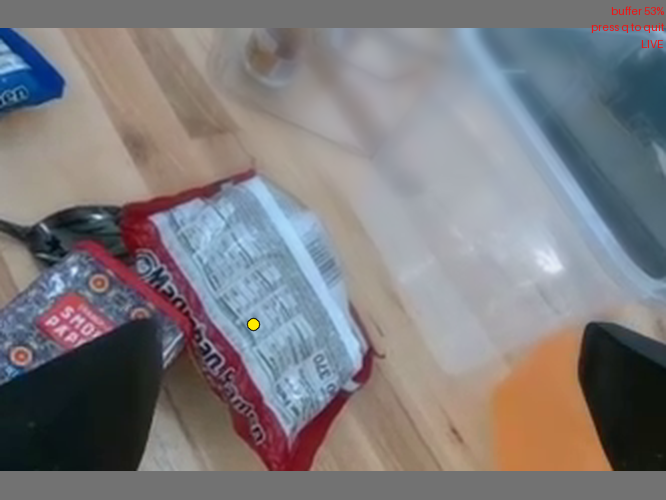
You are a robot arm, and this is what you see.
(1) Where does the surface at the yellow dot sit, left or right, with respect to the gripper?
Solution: Left.
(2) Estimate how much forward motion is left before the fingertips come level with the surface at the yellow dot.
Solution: 16.7 centimeters.
